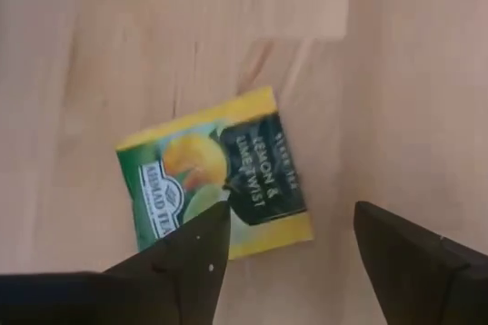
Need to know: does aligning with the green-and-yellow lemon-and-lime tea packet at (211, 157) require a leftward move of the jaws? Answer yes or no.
yes
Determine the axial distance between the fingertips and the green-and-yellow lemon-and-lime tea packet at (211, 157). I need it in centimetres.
2.5
